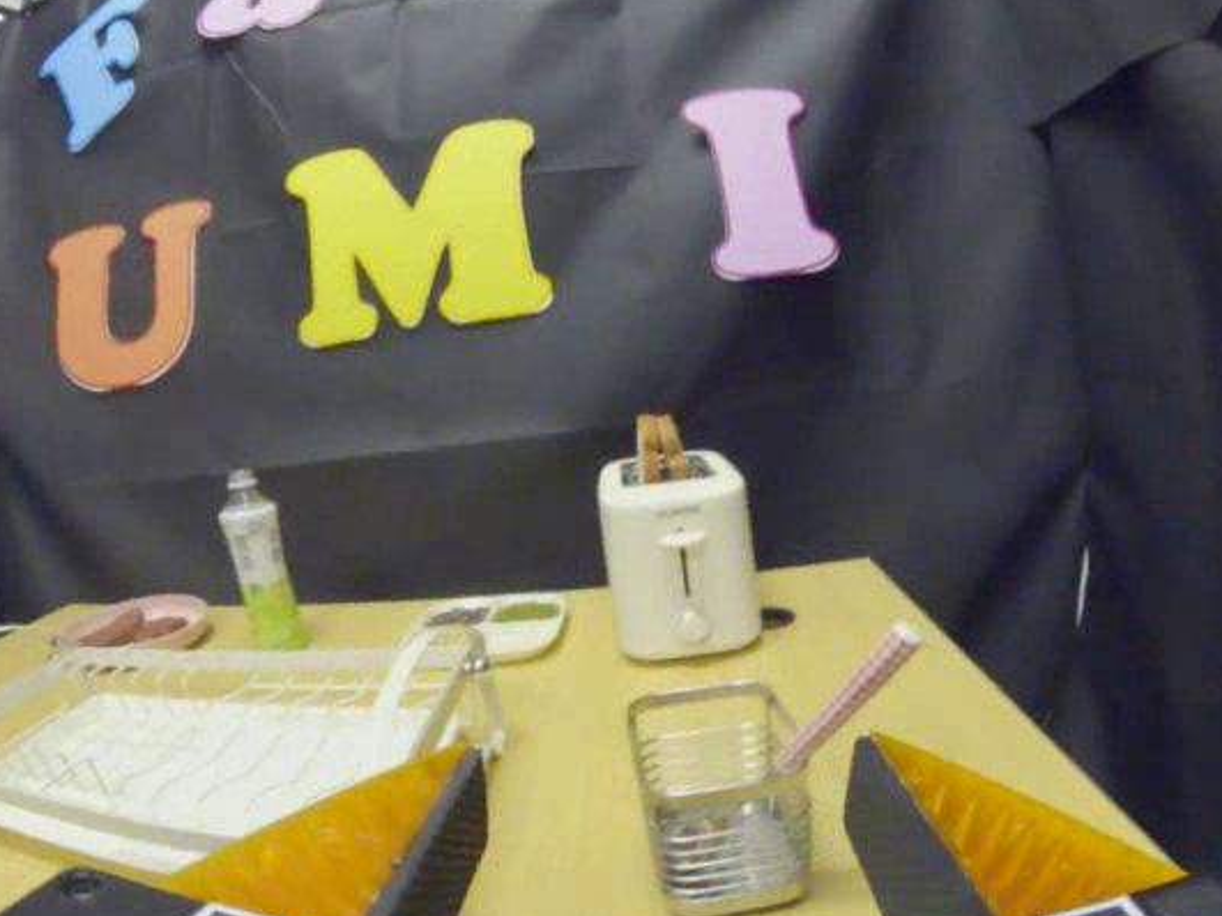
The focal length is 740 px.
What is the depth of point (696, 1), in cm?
78.3
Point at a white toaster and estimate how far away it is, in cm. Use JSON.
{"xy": [677, 553], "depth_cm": 58.7}
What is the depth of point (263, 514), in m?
0.646
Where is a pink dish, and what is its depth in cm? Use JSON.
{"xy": [143, 622], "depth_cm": 73.3}
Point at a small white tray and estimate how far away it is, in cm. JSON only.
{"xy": [500, 624], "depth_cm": 70.2}
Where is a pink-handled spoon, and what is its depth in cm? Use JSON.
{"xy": [852, 696], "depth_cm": 25.8}
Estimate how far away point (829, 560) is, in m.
0.905
